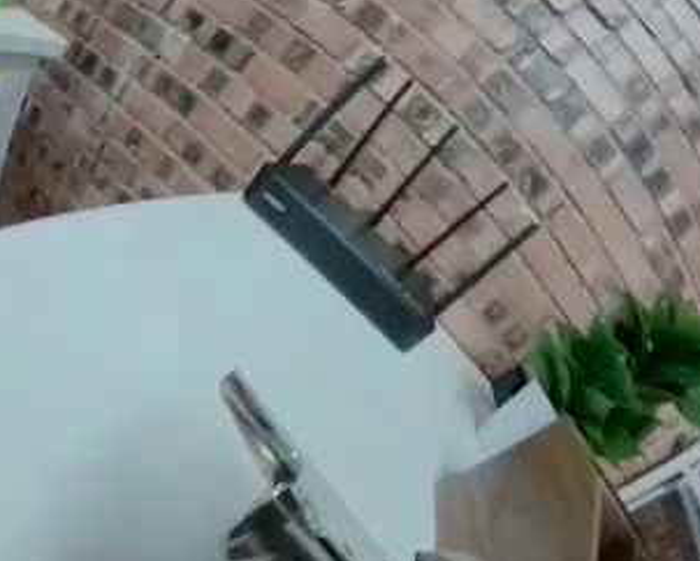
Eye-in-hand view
lens-to-pixel (249, 137) distance ... 59 centimeters
lens-to-pixel (107, 279) distance ... 16 centimeters
lens-to-pixel (26, 487) distance ... 7 centimeters
